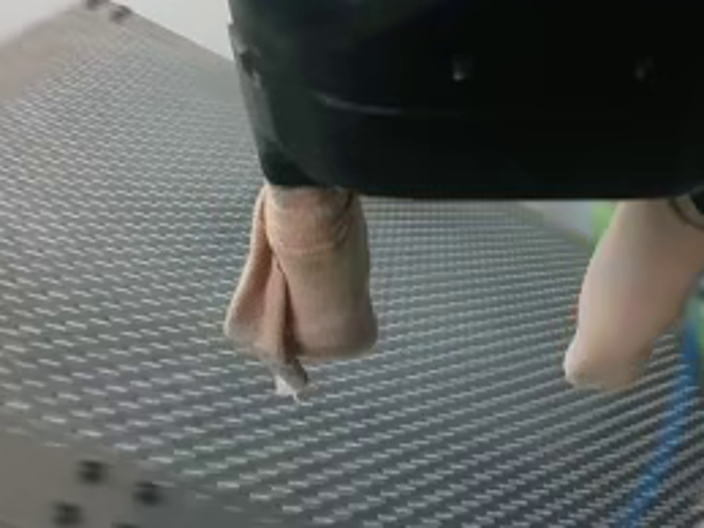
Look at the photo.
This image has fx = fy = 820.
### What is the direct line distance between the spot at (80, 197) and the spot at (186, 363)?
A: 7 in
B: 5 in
A

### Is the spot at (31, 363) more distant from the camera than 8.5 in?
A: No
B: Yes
B

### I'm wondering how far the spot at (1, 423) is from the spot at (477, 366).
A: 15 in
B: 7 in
A

